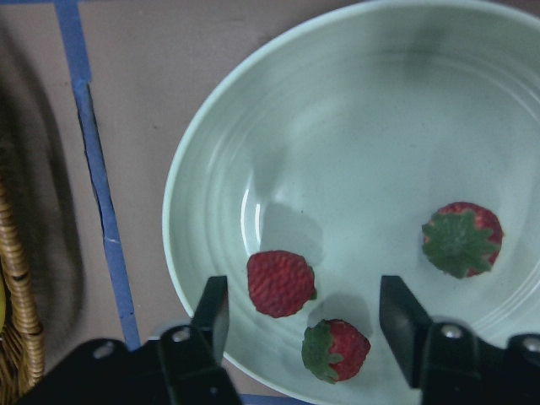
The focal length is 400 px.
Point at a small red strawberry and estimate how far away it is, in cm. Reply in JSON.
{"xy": [280, 274], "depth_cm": 18.1}
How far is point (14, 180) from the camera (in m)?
0.197
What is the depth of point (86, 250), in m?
0.214
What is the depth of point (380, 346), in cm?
21.6
